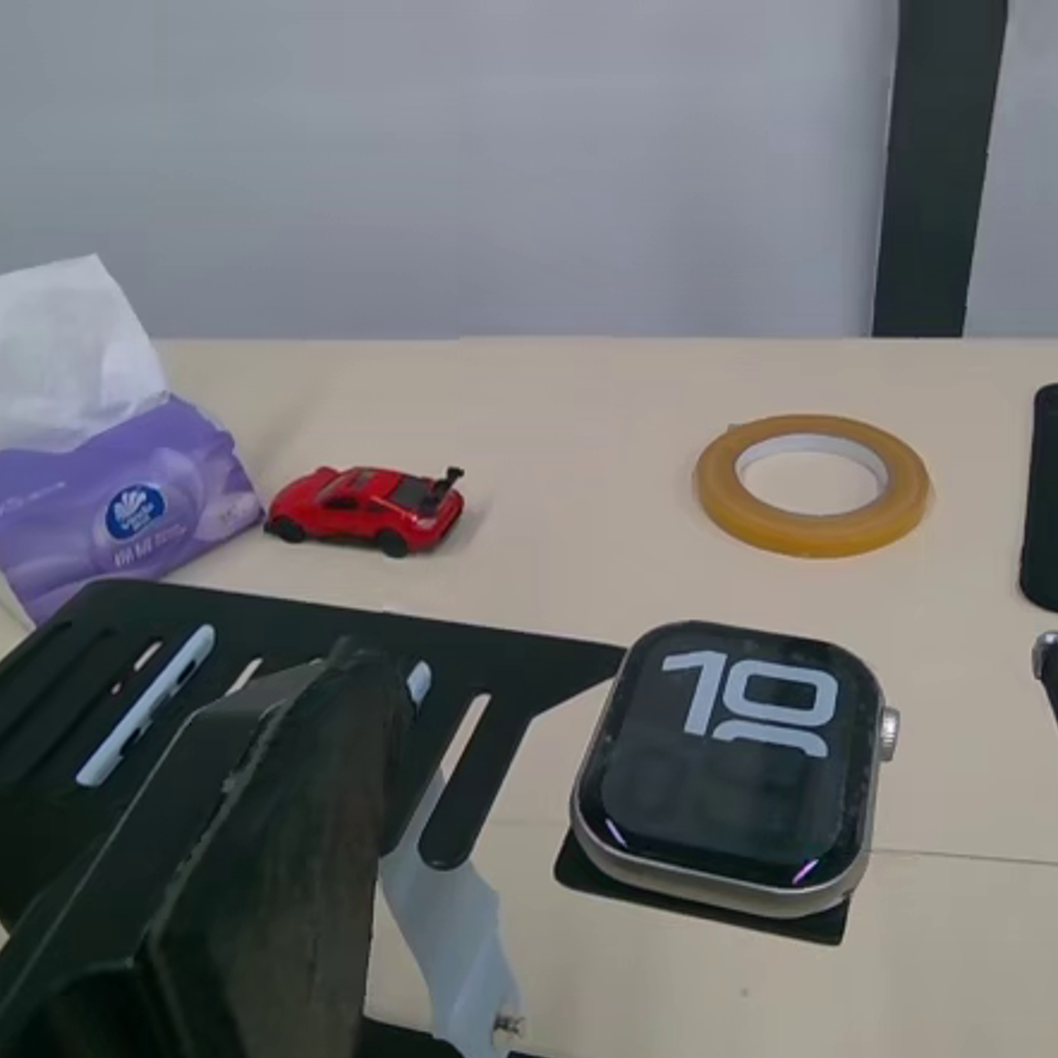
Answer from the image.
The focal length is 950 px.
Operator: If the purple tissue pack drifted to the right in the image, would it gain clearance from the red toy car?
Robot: No
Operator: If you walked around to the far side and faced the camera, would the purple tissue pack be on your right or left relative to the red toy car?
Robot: Right
